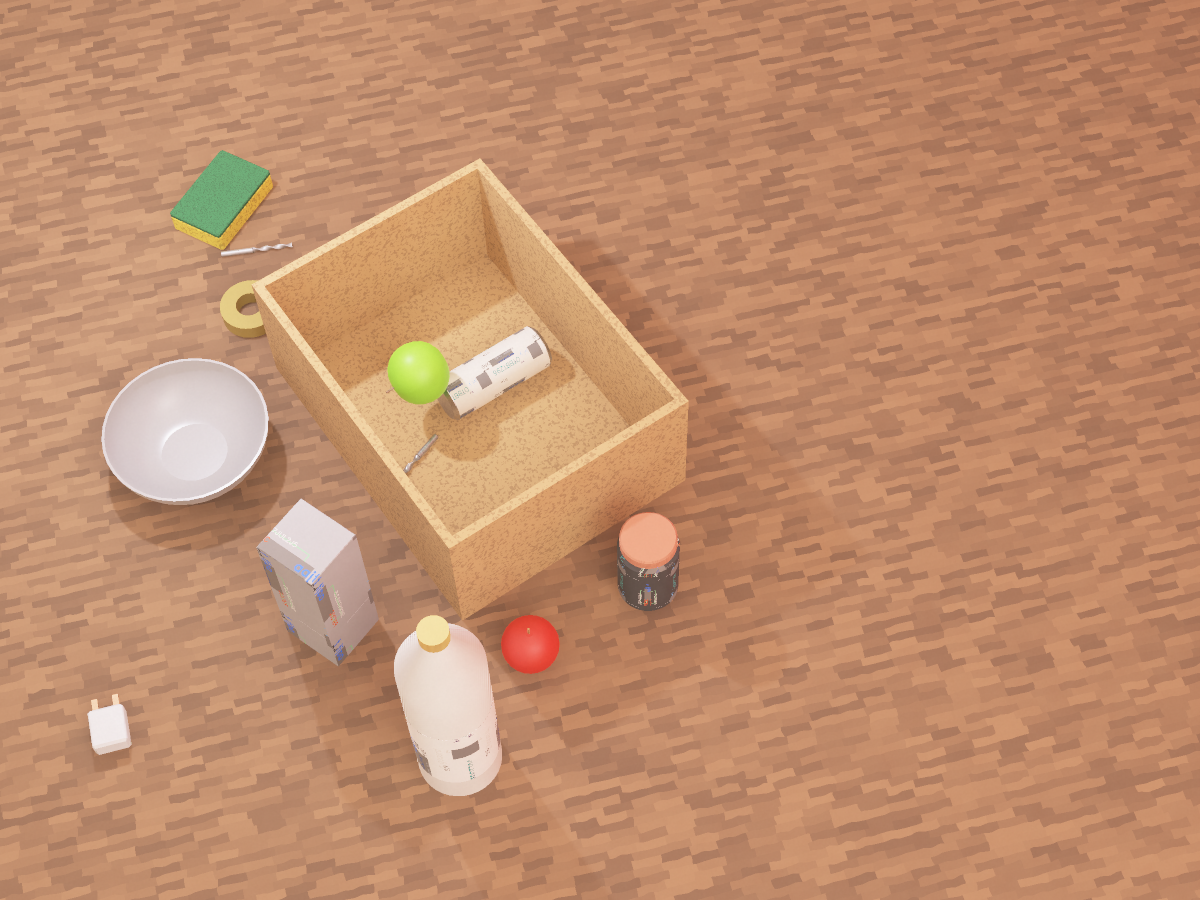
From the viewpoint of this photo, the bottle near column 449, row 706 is 1.79 m away.
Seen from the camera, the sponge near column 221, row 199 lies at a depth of 2.34 m.
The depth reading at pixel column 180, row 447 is 2.20 m.
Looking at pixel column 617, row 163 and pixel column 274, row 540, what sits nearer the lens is pixel column 274, row 540.
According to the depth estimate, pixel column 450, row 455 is 2.19 m from the camera.
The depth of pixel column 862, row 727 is 2.02 m.
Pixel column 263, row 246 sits 2.34 m from the camera.
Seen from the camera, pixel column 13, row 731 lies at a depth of 2.03 m.
